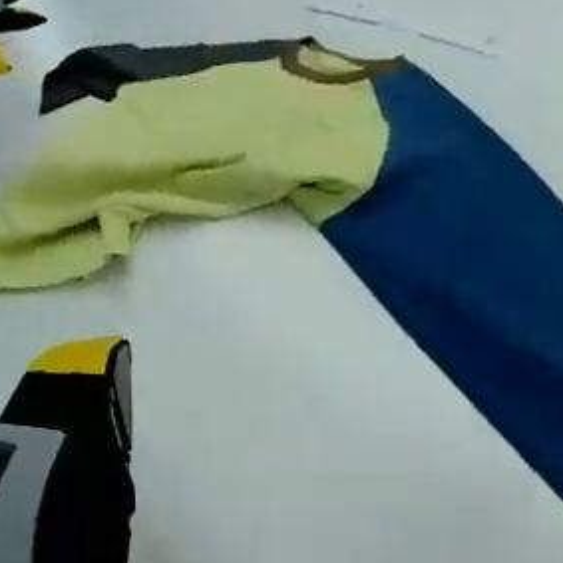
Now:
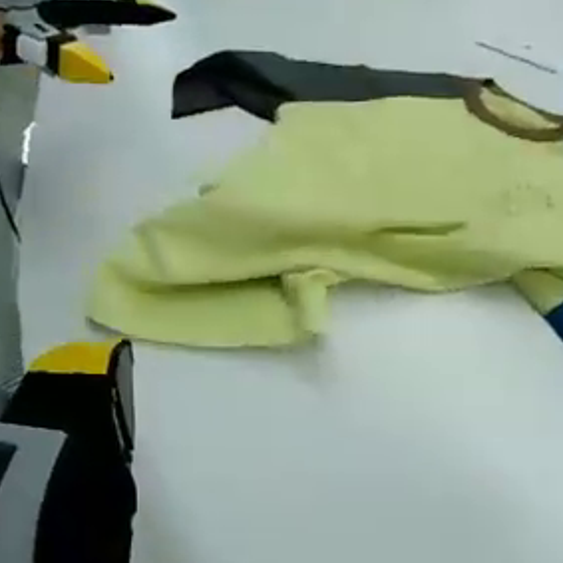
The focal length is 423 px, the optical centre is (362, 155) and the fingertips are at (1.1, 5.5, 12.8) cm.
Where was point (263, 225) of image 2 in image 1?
[88, 179]
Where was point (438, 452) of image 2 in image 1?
[216, 350]
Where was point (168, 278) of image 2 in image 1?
[17, 234]
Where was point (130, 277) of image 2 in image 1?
out of view
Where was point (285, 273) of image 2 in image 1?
[99, 214]
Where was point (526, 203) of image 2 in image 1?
[313, 135]
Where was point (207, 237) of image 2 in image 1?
[45, 196]
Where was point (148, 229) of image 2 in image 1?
[7, 199]
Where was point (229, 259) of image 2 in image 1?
[61, 210]
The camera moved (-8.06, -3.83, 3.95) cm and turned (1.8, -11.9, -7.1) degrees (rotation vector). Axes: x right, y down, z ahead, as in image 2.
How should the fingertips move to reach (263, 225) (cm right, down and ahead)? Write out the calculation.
Match in image 1: (88, 179)
Lens distortion: too large to triangulate
Depth by eye: about 23.5 cm
Right of the camera: about -5.7 cm
Down from the camera: about 4.0 cm
Offset = (right, down, depth) - fingertips = (-5.7, 4.0, 23.5) - (1.1, 5.5, 12.8) = (-6.8, -1.5, 10.7) cm
Would closing now pinch that exact spot? no
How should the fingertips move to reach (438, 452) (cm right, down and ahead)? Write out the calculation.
Match in image 1: (216, 350)
Lens distortion: too large to triangulate
Depth by eye: about 15.4 cm
Right of the camera: about 3.4 cm
Down from the camera: about 13.3 cm
Offset = (right, down, depth) - fingertips = (3.4, 13.3, 15.4) - (1.1, 5.5, 12.8) = (2.3, 7.8, 2.6) cm
Would closing now pinch that exact spot? no
